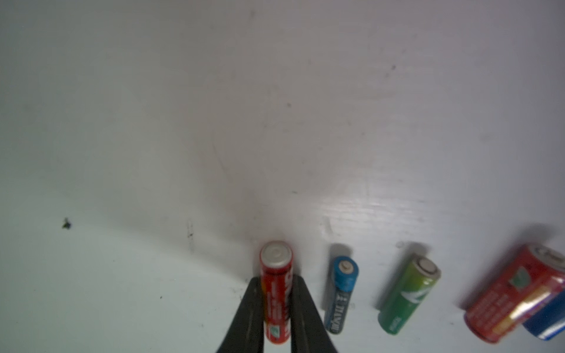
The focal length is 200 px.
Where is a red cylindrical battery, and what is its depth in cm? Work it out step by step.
Position in the image: (276, 293)
Edge pixels: (262, 292), (290, 292)
Apparent span = 290 − 262 = 28 px
Real span ≈ 1.1 cm
Distance = focal length × real span ÷ apparent span = 200 × 1.1 ÷ 28 = 7.9 cm
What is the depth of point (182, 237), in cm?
8.5
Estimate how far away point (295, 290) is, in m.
0.083
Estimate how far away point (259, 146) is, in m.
0.064
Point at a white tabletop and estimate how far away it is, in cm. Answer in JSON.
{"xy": [183, 122], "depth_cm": 6.2}
